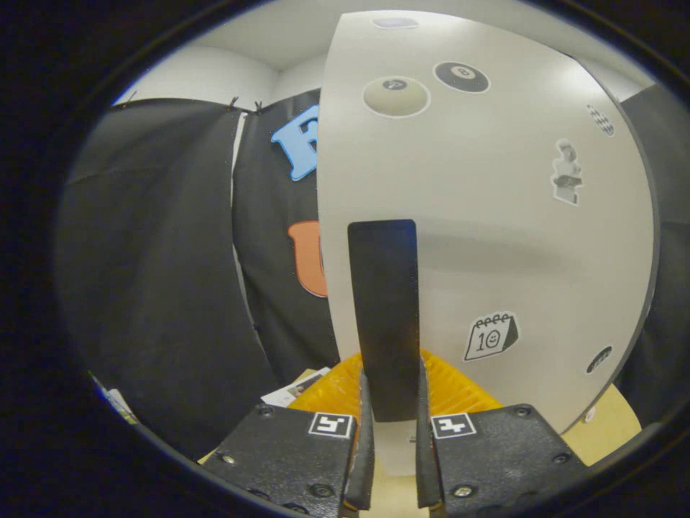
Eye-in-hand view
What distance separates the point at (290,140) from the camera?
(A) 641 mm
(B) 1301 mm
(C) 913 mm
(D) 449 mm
C
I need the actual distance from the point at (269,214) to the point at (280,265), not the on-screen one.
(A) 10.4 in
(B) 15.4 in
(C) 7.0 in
A
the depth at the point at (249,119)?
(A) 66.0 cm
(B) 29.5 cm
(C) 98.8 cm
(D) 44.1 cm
C
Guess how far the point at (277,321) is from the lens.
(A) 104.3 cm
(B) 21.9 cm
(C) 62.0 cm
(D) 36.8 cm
A
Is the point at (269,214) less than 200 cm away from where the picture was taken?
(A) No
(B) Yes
B
